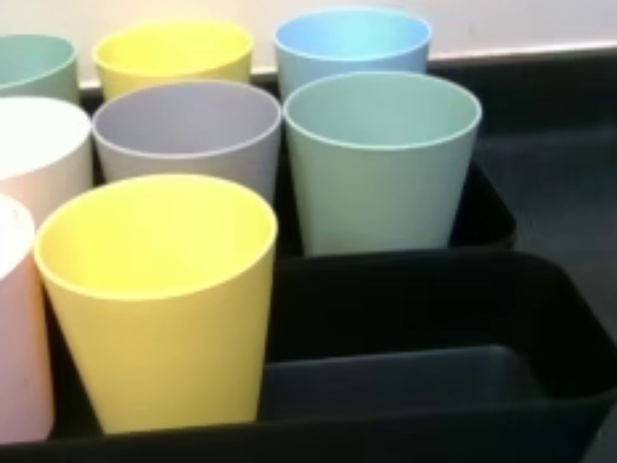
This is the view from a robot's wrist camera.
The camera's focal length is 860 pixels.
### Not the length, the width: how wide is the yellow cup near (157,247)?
About 2.5 inches, judging by the image.

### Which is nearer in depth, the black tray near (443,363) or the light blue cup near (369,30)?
The black tray, by the look of it.

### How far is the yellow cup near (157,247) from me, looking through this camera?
Somewhere near 11.9 inches.

